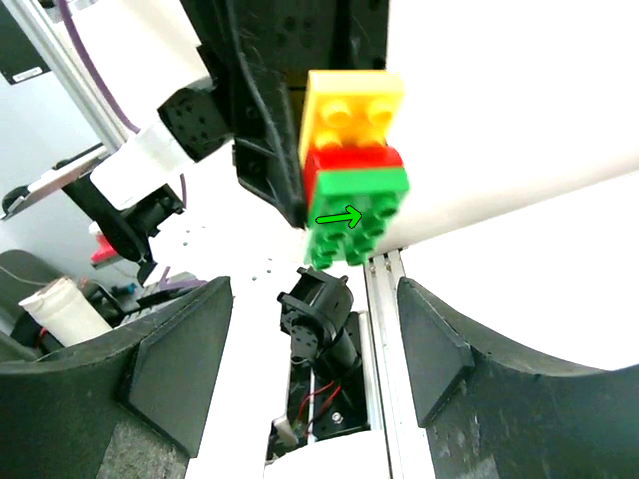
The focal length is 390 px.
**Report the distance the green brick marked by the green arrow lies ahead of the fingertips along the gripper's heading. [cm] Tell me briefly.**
Still 1.7 cm.

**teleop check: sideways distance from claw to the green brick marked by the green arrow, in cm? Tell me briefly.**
1.7 cm to the right, approximately.

